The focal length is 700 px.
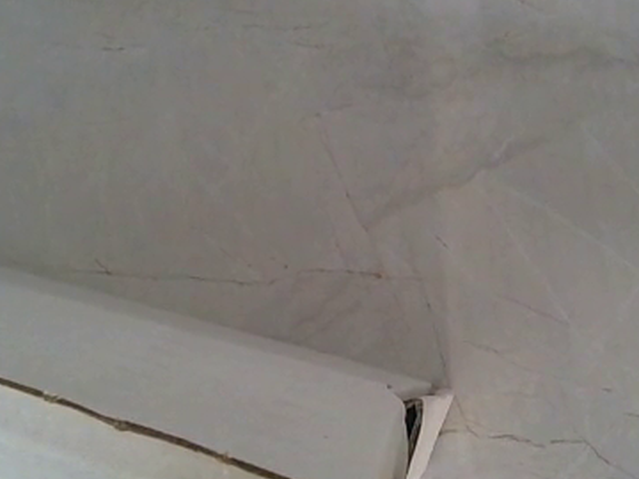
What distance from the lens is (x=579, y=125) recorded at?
21.8 centimetres

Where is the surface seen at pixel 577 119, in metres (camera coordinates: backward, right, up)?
(-0.218, 0.082, 0.038)

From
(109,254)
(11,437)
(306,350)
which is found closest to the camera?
(11,437)

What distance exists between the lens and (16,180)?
262 mm

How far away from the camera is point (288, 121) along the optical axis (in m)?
0.24

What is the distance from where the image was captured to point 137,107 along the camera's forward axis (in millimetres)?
253

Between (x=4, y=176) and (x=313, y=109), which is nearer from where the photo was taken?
(x=313, y=109)

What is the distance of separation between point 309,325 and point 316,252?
24 mm

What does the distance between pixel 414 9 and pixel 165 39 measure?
0.289 ft

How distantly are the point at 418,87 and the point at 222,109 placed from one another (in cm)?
6.8

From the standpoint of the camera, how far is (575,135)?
0.22 metres

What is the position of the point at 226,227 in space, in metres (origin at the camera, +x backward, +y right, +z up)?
(-0.241, -0.031, 0.004)

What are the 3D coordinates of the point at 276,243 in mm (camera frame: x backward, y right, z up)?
(-237, -14, -2)

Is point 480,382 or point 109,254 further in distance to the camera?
point 109,254

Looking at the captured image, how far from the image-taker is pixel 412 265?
0.23m

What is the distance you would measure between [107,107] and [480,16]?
134 mm

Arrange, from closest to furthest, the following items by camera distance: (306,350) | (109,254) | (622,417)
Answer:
(622,417), (306,350), (109,254)

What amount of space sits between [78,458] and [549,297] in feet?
0.52

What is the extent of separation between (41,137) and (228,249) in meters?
0.08

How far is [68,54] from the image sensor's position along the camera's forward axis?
0.26 metres

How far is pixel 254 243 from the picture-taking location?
0.783 ft

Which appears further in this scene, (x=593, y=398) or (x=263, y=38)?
(x=263, y=38)

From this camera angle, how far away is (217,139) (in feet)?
0.81
